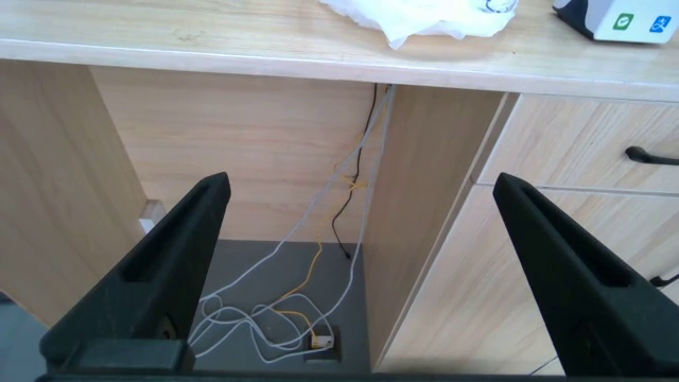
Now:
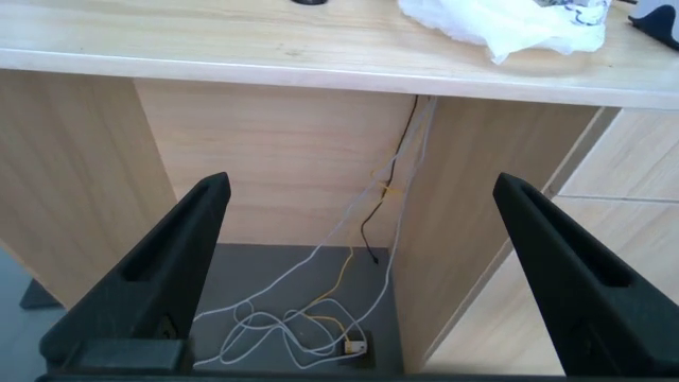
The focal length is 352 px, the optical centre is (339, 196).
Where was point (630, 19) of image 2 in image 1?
[554, 9]
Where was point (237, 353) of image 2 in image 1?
[203, 347]
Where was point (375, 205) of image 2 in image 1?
[344, 200]
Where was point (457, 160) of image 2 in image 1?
[409, 153]
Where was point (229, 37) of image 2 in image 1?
[119, 20]
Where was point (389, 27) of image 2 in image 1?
[299, 13]
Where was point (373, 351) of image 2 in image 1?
[340, 346]
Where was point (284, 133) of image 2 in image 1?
[247, 126]
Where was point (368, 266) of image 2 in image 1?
[337, 262]
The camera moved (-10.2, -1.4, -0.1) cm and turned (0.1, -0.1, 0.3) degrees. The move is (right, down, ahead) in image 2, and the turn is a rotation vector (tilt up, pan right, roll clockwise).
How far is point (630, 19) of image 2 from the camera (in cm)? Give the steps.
In image 1: (554, 9)
Lens distortion: small
With the camera's turn undone = (554, 9) rotated by (-0.1, 0.1, -0.3) degrees = (554, 8)
Parallax in x = 554 - 630 = -76 px
Pixels from centre = 554 - 339 = 215 px
Depth = (focal length · move right - pixels from centre · move ahead) / parallax = (352 · (-10.2) - 215 · (-0.1)) / (-76) = (-3590.4 - (-21.5)) / (-76) = -3568.9 / (-76) = 47.0 cm
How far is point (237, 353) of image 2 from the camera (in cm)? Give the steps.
In image 1: (203, 347)
Lens distortion: small
With the camera's turn undone = (203, 347) rotated by (-0.1, 0.1, -0.3) degrees = (204, 348)
Parallax in x = 204 - 237 = -33 px
Pixels from centre = 204 - 339 = -135 px
Depth = (focal length · move right - pixels from centre · move ahead) / parallax = (352 · (-10.2) - (-135) · (-0.1)) / (-33) = (-3590.4 - 13.5) / (-33) = -3603.9 / (-33) = 109.2 cm
